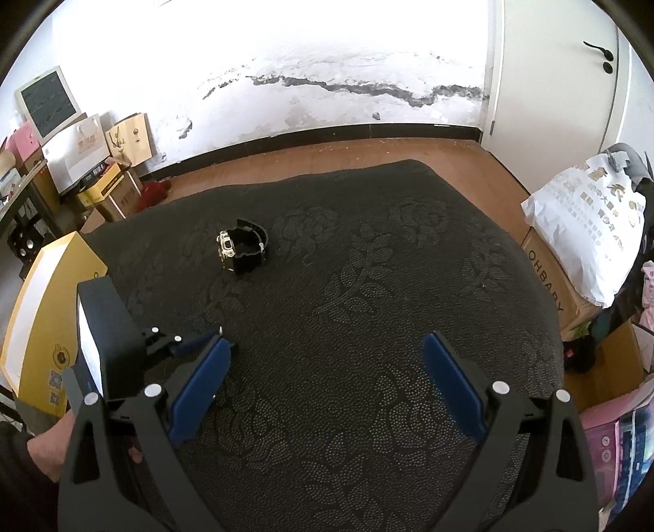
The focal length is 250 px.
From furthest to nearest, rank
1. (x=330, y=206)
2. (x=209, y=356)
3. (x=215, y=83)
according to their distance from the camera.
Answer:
(x=215, y=83), (x=330, y=206), (x=209, y=356)

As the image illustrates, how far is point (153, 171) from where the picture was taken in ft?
4.64

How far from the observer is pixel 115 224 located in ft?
1.44

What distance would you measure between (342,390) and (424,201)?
28.9 cm

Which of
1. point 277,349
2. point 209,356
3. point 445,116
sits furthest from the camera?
point 445,116

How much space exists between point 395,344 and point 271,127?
1510 mm

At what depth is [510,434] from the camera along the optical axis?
0.143 ft

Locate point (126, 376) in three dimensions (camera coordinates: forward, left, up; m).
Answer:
(0.092, 0.108, -0.058)

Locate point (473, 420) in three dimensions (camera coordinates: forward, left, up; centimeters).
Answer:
(6.0, -4.7, -4.9)

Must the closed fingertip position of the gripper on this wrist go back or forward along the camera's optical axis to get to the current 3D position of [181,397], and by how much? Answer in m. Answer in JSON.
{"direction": "back", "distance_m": 0.065}

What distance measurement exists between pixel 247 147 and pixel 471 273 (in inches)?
60.98

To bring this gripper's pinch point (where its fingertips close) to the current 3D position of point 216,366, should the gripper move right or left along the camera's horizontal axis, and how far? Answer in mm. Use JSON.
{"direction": "left", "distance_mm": 48}

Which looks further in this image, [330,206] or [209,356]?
[330,206]

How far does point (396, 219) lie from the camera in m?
0.33

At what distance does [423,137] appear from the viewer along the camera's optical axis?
1413mm

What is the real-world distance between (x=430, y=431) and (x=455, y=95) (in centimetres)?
174.7

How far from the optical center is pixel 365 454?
16.7 cm

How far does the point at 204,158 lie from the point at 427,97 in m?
1.50

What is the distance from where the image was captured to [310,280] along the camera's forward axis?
0.28 m

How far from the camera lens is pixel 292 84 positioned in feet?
3.72

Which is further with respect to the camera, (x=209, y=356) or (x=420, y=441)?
(x=420, y=441)

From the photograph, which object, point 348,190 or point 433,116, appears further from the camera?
point 433,116

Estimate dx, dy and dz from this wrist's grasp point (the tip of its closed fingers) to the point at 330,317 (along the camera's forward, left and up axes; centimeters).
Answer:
(12.4, -0.2, -1.4)

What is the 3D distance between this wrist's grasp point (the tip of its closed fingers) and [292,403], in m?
0.12

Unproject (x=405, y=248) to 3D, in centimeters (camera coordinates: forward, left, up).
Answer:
(29.8, -9.5, 2.4)

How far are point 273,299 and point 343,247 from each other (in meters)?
0.11

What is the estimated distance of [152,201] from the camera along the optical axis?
1.27 metres
